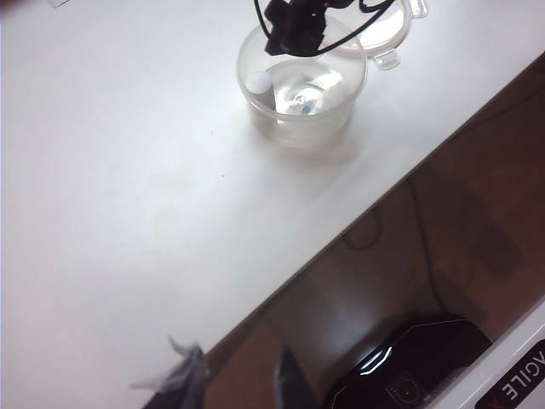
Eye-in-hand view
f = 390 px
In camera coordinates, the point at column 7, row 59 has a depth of five hundred fifty-one millimetres.
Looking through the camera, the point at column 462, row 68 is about five hundred thirty-seven millimetres away.
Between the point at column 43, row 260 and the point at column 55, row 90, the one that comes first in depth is the point at column 43, row 260.
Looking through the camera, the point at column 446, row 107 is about five hundred fifteen millimetres away.
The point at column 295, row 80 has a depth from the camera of five hundred thirty-three millimetres.
